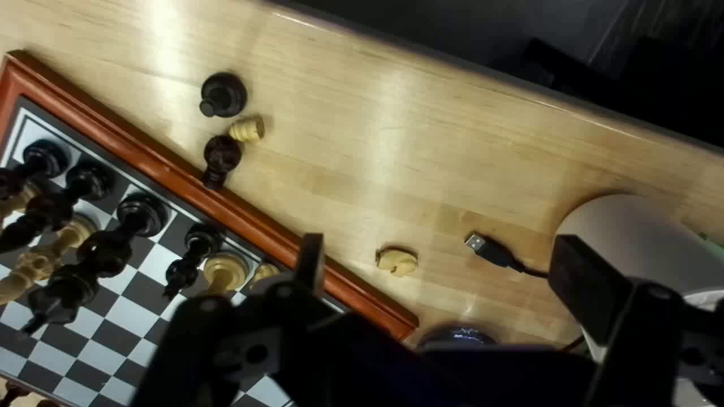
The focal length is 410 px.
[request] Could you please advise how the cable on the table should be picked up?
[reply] Gently, by its plug housing.
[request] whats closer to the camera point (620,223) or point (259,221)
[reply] point (620,223)
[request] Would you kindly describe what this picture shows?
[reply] A robot gripper is above a light wooden table with a chessboard holding toppled dark and pale pieces, a few loose pieces beside it, a USB cable and a whitish rounded object on the right.
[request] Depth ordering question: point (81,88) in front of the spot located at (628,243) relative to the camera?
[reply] no
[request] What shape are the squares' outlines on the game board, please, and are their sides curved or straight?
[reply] They are four-sided with straight edges.
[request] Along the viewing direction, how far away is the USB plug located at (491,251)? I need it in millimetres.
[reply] 335 mm
